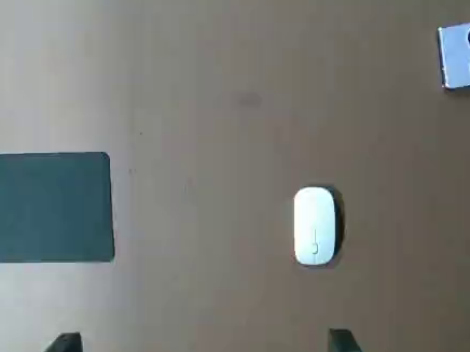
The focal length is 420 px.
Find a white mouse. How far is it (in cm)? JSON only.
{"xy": [313, 202], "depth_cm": 59.8}
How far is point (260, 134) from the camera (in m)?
0.599
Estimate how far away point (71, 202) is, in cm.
61.3
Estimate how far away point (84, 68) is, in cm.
59.6
